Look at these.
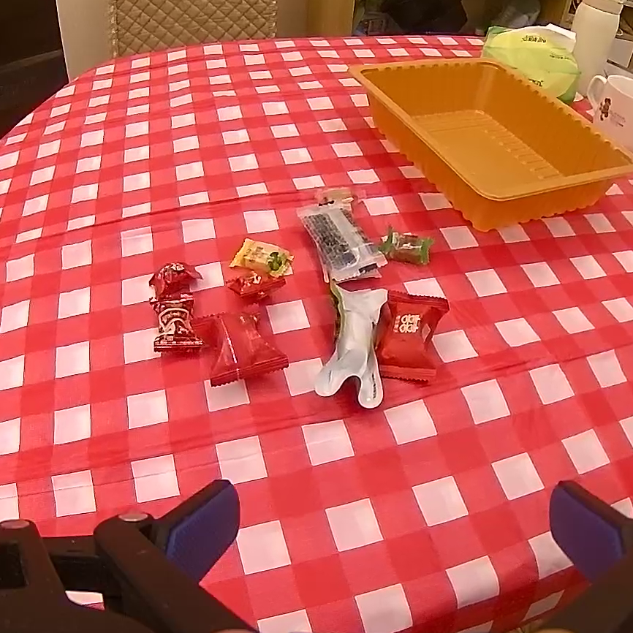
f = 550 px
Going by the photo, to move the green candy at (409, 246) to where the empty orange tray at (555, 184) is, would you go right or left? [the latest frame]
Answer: Right
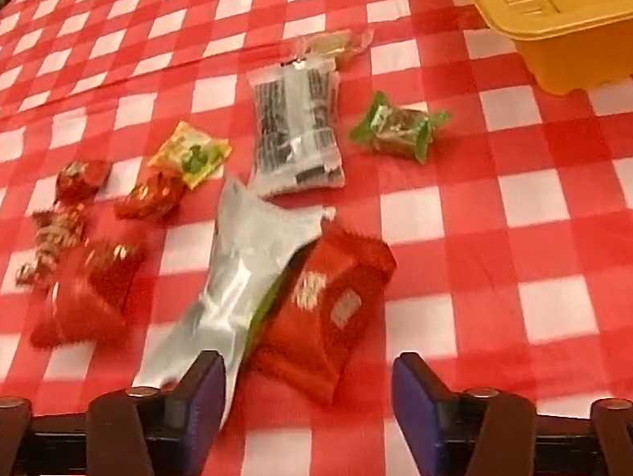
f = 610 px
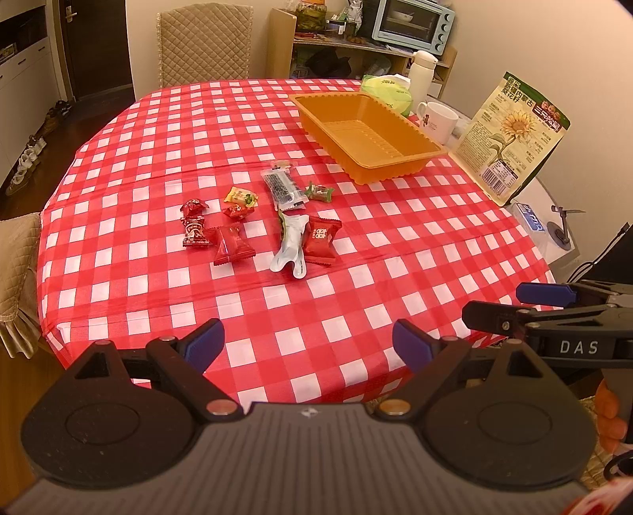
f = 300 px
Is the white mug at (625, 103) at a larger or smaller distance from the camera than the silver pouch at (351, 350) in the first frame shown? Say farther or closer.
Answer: Farther
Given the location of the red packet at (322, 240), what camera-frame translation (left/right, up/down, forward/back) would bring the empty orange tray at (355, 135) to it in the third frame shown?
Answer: 0.086 m to the left; 0.239 m down; 0.232 m back
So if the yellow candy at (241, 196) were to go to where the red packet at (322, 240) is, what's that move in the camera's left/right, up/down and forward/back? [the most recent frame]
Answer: 0.116 m to the right; 0.066 m down; 0.046 m back
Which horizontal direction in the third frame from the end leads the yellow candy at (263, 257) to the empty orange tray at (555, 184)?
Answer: Right
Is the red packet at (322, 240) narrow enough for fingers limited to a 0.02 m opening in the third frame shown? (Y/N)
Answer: N
